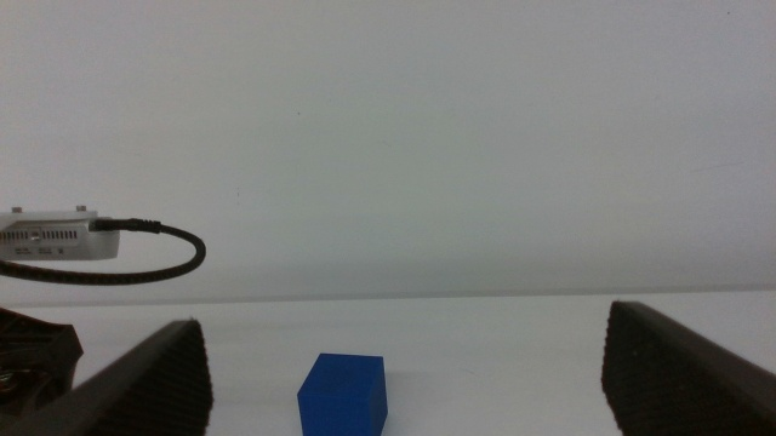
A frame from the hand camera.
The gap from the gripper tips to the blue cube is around 275 millimeters.
